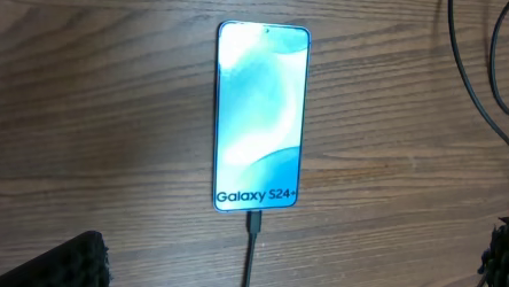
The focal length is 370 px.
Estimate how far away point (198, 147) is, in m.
0.308
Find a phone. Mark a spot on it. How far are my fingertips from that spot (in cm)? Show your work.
Where the fingertips would meet: pixel (283, 252), depth ≈ 9.5 cm
Phone: pixel (261, 49), depth ≈ 29.9 cm
Forward = object depth - fingertip depth = 29.9 - 9.5 = 20.4 cm
Right of the fingertips ≈ -2.0 cm
Down from the fingertips ≈ -9.0 cm
Distance = √(forward² + right² + down²) = √(20.4² + (-2.0)² + (-9.0)²) = 22.4 cm
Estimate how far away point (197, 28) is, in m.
0.289
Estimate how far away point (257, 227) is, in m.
0.334
